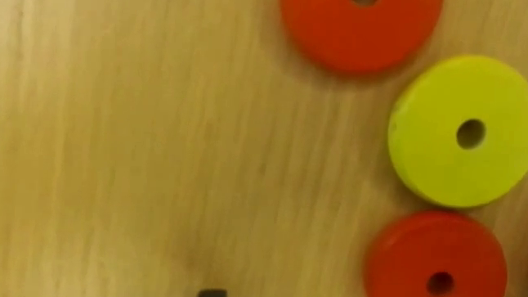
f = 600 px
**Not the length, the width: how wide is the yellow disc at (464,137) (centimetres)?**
3.6

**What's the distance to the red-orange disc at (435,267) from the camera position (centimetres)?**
15.4

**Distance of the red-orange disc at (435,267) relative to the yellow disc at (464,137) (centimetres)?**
3.4

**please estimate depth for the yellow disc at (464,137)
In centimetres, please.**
14.7

